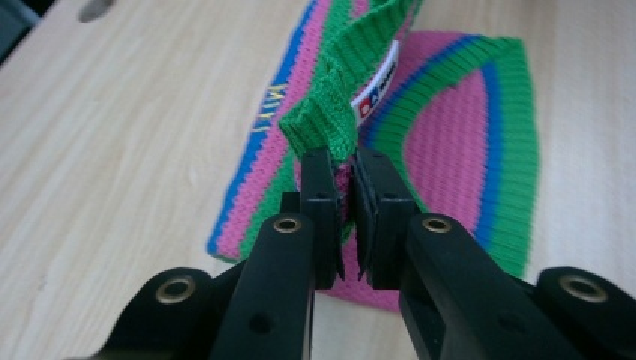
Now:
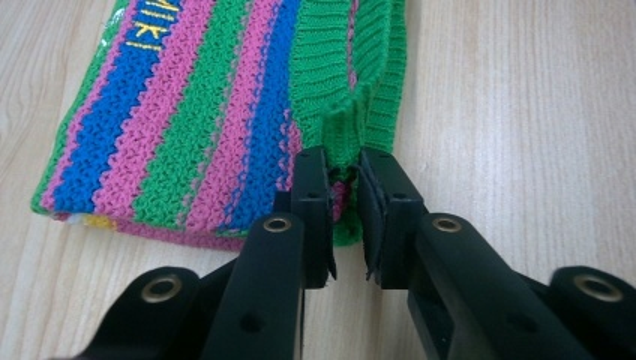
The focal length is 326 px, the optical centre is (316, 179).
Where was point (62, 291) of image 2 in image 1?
hidden
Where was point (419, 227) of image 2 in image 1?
on the gripper
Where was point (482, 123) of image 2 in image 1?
[626, 228]
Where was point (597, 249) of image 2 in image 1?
out of view
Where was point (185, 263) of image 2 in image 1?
[354, 317]
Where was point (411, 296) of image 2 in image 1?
on the gripper
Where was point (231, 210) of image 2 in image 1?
hidden
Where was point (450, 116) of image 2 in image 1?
[593, 217]
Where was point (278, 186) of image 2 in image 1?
hidden
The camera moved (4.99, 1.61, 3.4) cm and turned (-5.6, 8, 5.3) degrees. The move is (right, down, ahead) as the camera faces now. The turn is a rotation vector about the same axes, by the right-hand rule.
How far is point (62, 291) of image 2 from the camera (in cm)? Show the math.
Same point in image 1: hidden, so can't triangulate
Estimated depth ≈ 12.6 cm
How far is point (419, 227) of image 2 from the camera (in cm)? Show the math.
Same point in image 1: it moves with the camera, so can't triangulate
Estimated depth ≈ 7.4 cm
